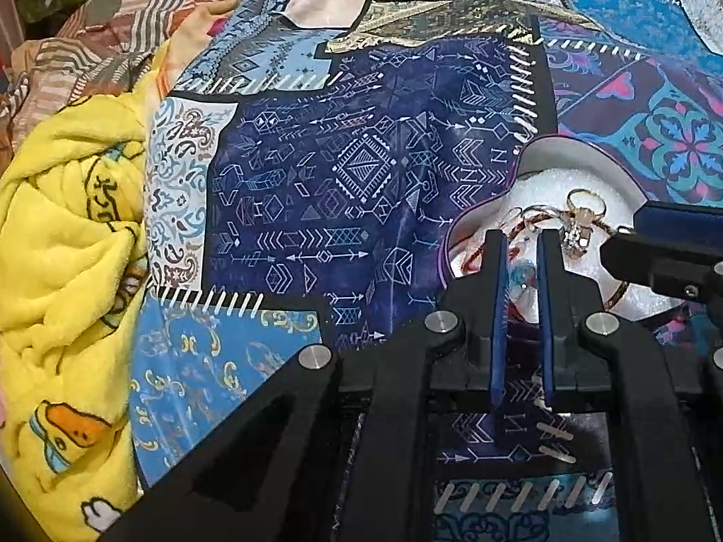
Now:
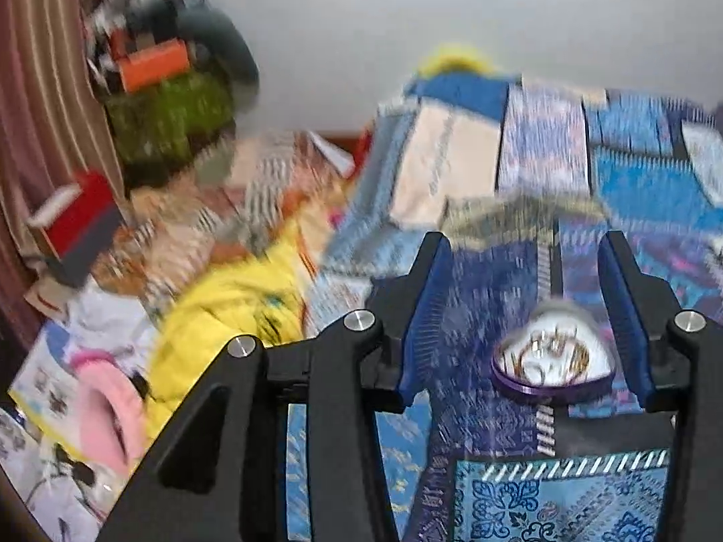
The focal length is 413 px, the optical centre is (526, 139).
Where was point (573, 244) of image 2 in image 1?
[564, 55]
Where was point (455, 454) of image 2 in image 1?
hidden
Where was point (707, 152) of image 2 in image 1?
out of view
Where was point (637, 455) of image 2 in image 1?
hidden
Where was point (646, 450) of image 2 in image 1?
out of view
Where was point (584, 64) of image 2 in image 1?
out of view
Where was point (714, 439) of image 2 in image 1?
on the gripper
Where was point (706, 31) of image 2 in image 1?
out of view
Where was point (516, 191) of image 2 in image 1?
out of view
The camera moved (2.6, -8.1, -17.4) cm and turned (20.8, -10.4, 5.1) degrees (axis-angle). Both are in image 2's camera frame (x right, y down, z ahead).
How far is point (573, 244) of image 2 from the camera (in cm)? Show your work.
Same point in image 1: (564, 55)
Lens distortion: small
Corrected for the turn = (564, 55) rotated by (-20.8, 10.4, -5.1) degrees = (641, 200)
Shift in x = 641 - 573 = 68 px
Pixels from centre = 641 - 526 = 115 px
Depth = (focal length * move right - pixels from centre * move ahead) / shift = (413 * 2.6 - 115 * (-17.4)) / 68 = (1073.8 - (-2001)) / 68 = 3074.8 / 68 = 45.2 cm
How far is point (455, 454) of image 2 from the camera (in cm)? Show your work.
Same point in image 1: hidden, so can't triangulate
Depth by eye: about 24.5 cm
